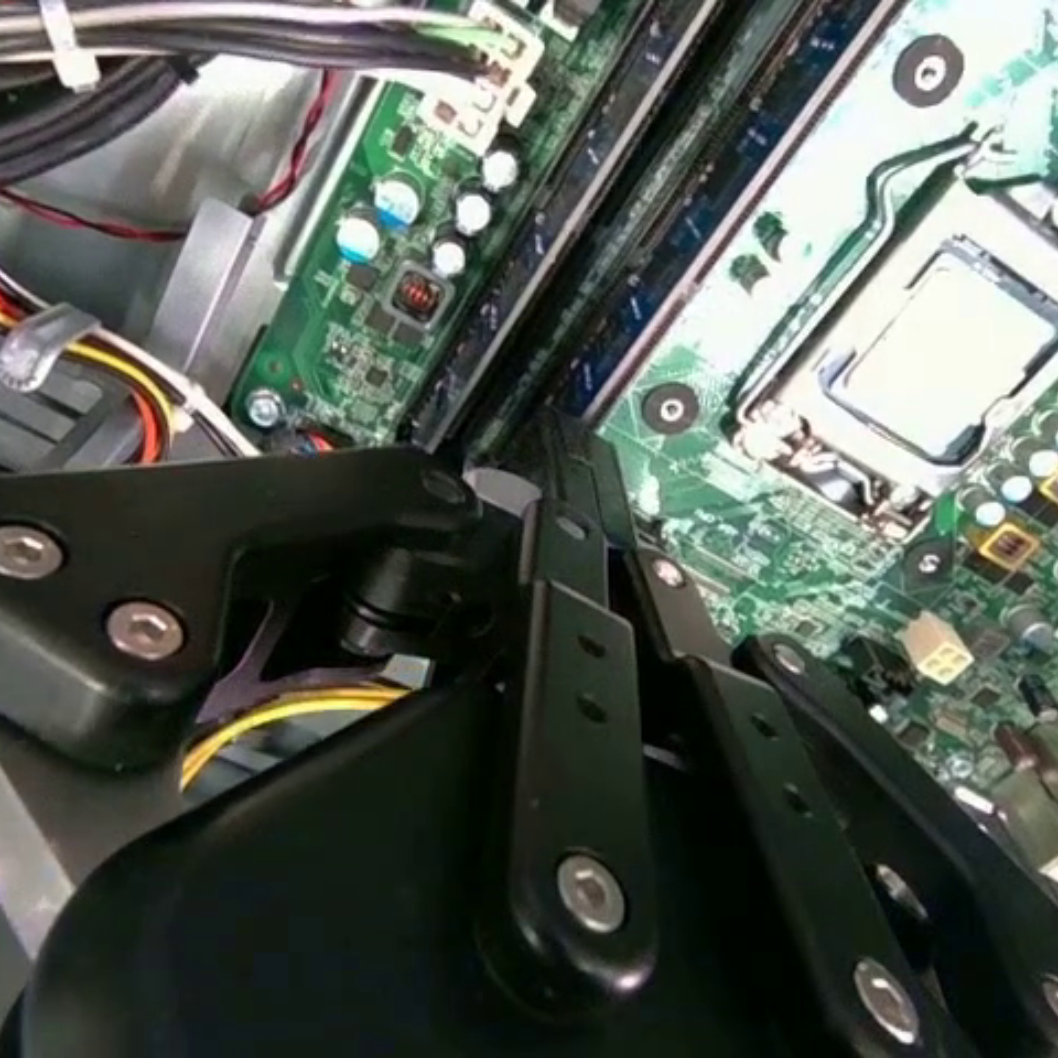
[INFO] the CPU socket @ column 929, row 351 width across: 2.6 inches
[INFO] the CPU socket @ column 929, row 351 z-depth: 6.8 inches
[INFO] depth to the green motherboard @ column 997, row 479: 7.4 inches
